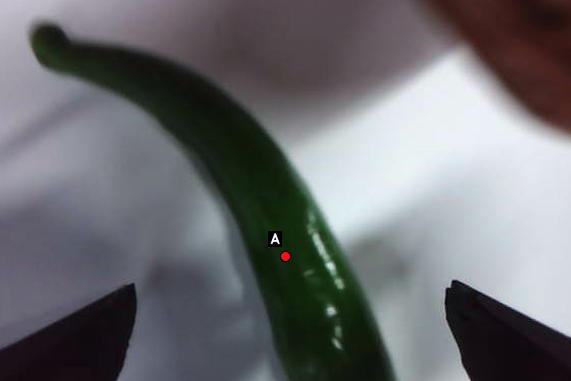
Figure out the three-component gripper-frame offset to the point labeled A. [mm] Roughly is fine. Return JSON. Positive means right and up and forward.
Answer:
{"right_mm": -2, "up_mm": 18, "forward_mm": -8}
